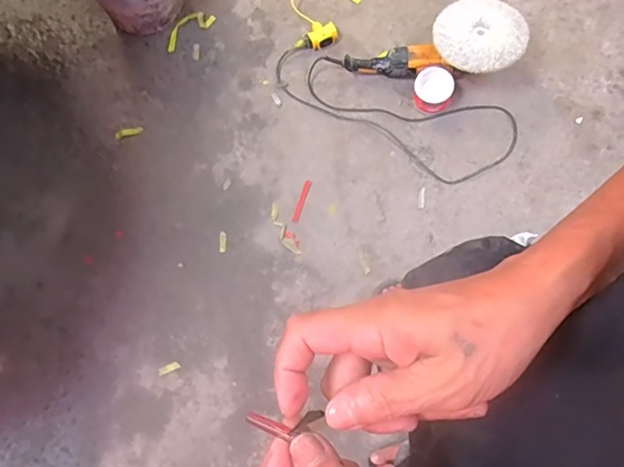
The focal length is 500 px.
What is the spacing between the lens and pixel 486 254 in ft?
2.092

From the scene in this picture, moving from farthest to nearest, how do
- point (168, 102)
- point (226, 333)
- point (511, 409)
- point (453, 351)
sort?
point (168, 102) > point (226, 333) > point (511, 409) > point (453, 351)

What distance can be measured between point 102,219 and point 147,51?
1.762ft

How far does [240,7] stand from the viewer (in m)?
1.541

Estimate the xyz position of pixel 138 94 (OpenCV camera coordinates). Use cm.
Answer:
(-51.1, -40.8, 148.4)

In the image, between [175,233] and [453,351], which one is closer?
[453,351]

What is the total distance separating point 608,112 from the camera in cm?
140.4

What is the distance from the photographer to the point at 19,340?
137.4cm

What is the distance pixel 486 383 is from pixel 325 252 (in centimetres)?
113.7

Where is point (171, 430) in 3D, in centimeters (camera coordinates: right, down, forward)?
(-36.1, 50.5, 129.4)

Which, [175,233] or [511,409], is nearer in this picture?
[511,409]

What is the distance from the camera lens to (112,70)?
4.930 ft

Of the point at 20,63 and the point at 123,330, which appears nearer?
the point at 123,330

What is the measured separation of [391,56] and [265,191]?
52.3 cm

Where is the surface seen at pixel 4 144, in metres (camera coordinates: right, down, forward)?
(-0.886, -0.256, 1.454)

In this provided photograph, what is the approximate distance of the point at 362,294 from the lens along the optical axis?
1.353 m

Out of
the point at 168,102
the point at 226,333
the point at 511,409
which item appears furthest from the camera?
the point at 168,102

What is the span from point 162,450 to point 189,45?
1.155 metres

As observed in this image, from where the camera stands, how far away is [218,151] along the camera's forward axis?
4.758ft

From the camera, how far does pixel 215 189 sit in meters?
1.430

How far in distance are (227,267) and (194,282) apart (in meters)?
0.099

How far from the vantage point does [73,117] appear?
4.804 ft

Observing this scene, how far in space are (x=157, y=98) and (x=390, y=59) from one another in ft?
2.259
